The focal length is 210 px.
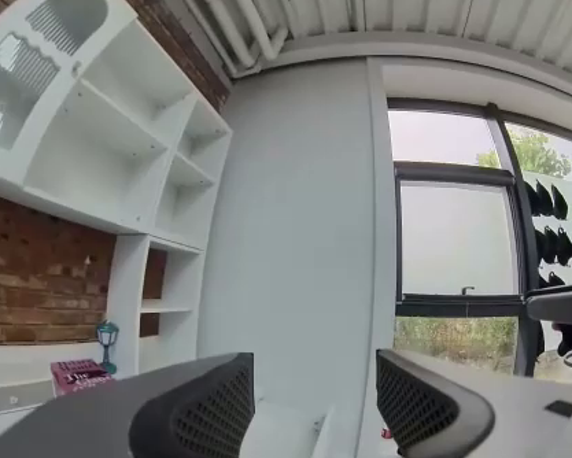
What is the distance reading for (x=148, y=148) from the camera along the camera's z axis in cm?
73.5

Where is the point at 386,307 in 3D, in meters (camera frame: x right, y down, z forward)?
(0.411, 0.327, 0.753)

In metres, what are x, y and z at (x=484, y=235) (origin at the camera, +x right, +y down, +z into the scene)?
(1.225, 0.015, 0.940)

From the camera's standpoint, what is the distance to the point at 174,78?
2.459 ft

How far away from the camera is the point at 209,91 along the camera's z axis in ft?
4.46

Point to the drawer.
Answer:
(286,450)

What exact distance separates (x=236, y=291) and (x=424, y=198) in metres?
1.25

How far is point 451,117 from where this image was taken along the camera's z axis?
1256 mm

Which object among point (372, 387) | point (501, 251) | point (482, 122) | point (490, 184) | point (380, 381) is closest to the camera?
point (380, 381)

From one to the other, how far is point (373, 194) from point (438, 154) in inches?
31.55

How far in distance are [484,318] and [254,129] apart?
1.87m

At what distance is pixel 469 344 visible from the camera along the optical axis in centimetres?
81.5

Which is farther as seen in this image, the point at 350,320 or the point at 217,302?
the point at 217,302

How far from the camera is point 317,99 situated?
1.24 meters

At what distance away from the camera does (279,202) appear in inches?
42.32

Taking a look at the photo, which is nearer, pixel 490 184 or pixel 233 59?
pixel 490 184

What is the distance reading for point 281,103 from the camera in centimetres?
132.4

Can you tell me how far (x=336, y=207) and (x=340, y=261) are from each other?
26.1 cm
